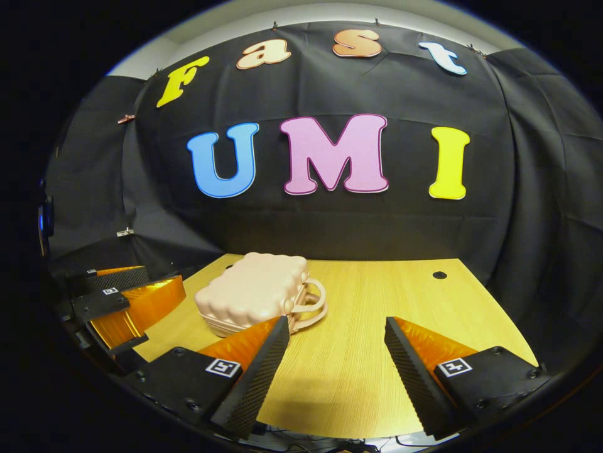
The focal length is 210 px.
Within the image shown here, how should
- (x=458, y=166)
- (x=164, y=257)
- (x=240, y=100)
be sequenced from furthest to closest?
(x=164, y=257) > (x=240, y=100) > (x=458, y=166)

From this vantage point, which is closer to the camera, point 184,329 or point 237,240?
point 184,329

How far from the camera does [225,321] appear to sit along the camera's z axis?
0.39m

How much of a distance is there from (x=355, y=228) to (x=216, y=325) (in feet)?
1.93

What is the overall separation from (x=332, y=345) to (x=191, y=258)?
0.84m

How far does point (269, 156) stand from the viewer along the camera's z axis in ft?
2.25

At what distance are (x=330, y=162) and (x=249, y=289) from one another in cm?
50.6

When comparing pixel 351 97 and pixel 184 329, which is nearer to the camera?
pixel 184 329

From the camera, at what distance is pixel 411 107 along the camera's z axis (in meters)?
0.52

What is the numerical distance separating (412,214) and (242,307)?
64.2 cm

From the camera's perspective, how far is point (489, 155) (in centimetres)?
48.1

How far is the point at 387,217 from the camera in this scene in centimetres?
68.0

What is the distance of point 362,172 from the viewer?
636 millimetres

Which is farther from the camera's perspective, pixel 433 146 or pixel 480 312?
pixel 433 146

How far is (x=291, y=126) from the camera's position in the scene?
63.0cm

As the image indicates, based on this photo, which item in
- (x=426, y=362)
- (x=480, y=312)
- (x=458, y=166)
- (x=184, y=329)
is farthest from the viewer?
(x=458, y=166)

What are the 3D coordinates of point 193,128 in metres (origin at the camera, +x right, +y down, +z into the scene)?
(-0.478, -0.464, 0.677)

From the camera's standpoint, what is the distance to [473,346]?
0.25 metres

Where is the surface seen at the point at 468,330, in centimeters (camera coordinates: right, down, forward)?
(39.7, 29.4, 30.5)

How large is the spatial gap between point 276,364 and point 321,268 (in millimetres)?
685

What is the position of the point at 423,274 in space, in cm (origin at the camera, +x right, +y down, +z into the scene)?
(43.8, 19.9, 61.7)

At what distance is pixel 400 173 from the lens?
61.1cm

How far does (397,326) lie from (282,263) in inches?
17.81
